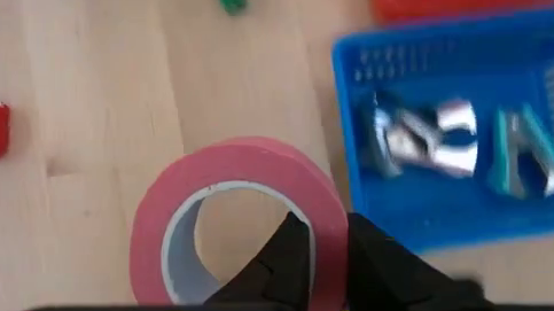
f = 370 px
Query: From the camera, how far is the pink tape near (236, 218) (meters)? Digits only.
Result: 0.244
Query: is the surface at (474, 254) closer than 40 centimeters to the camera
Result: yes
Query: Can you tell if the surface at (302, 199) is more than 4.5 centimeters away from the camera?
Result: yes
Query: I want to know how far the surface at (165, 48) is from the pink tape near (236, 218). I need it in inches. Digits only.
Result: 4.9
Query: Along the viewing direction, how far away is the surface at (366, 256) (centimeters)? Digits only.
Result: 7.7
